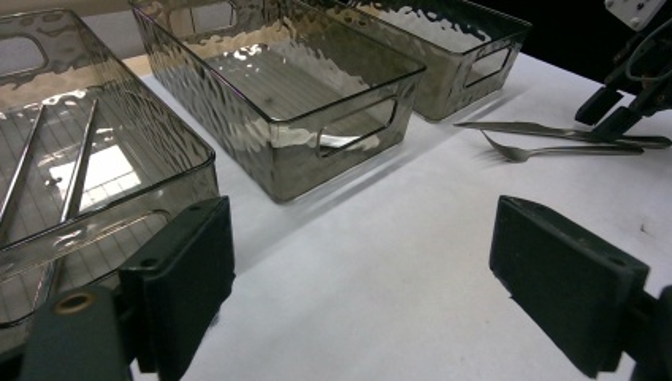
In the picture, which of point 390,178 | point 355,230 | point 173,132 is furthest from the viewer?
point 390,178

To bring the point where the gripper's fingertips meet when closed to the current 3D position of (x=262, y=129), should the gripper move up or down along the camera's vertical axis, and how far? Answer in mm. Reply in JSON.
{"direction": "up", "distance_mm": 48}

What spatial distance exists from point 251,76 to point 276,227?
0.735 ft

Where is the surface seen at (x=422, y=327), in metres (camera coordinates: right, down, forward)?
(0.052, 0.083, 0.208)

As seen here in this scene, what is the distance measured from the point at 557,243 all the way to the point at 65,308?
0.310 ft

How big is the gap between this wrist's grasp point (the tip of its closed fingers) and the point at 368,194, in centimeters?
17.1

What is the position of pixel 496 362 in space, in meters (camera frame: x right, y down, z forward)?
(0.092, 0.099, 0.196)

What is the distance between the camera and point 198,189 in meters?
0.188

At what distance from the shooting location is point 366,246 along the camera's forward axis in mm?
246

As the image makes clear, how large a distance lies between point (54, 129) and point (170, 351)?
0.335 m

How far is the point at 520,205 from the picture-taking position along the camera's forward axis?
88mm

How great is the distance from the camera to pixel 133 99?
0.268 m

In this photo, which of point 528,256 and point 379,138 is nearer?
point 528,256

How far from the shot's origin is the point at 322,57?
15.15 inches

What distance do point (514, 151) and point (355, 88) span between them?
0.171 meters

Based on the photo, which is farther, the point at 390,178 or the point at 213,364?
the point at 390,178

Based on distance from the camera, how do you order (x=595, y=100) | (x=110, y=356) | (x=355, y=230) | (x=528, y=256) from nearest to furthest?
(x=110, y=356) → (x=528, y=256) → (x=355, y=230) → (x=595, y=100)

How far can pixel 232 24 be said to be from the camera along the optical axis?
42.3 centimetres

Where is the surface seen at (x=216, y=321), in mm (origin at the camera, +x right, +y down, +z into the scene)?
(-70, 76, 200)

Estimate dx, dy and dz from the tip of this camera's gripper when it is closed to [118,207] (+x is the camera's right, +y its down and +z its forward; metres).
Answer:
(-0.111, 0.000, 0.045)

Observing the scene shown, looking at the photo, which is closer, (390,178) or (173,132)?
(173,132)

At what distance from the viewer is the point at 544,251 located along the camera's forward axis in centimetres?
7.9

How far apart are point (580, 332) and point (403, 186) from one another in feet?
0.742

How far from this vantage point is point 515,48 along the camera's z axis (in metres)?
0.391

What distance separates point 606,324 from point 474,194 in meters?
0.239

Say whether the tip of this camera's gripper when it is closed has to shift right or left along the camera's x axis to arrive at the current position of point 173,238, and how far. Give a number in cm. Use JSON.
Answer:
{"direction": "left", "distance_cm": 4.4}

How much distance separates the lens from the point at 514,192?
0.301 meters
